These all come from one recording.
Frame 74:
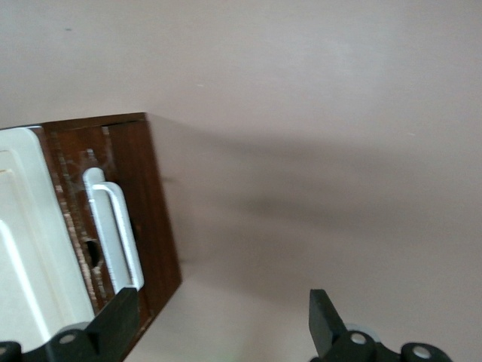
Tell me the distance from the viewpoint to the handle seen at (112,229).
41.0 cm.
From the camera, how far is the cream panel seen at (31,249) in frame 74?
31.7 cm.
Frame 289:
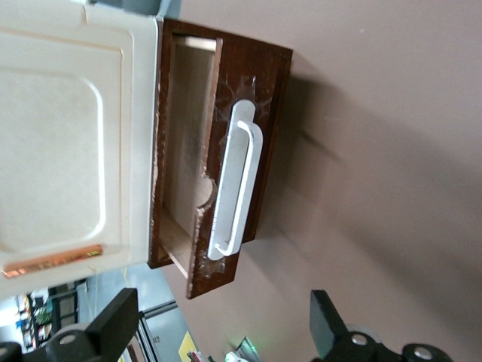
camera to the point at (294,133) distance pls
46.5 cm.
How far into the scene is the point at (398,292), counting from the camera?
36.3 cm.
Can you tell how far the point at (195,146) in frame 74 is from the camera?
50.9 cm.
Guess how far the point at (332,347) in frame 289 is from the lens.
10.8 cm.
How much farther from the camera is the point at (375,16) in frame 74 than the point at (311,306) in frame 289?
23.9 cm.
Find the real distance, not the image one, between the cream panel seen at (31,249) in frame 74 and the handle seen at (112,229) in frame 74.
10.5 cm.
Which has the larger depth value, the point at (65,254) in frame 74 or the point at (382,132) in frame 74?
The point at (382,132) in frame 74.
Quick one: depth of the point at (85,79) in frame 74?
52.5 cm.
